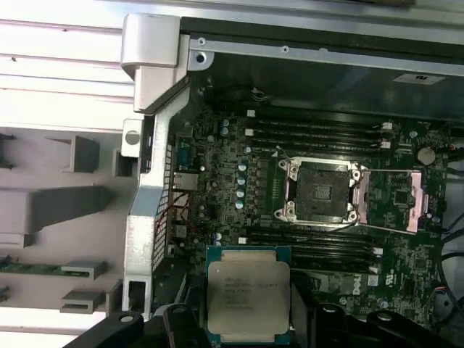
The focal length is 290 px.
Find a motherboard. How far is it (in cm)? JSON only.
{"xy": [345, 188], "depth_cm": 32.1}
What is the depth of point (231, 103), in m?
0.321
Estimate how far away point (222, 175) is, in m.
0.322
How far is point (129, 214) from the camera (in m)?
0.169
